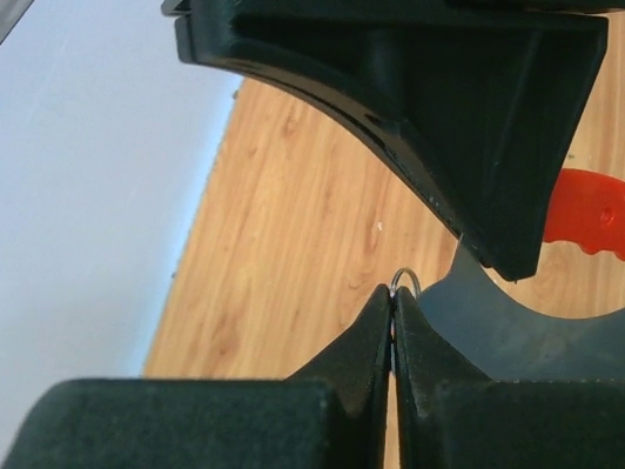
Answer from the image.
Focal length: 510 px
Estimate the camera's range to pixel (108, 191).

about 73.7 centimetres

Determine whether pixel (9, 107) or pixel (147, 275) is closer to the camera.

pixel (9, 107)

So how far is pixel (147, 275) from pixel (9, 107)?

about 26.7 centimetres

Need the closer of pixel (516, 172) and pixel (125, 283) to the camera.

pixel (516, 172)

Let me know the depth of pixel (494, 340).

about 16.7 centimetres

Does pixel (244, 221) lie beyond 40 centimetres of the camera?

yes

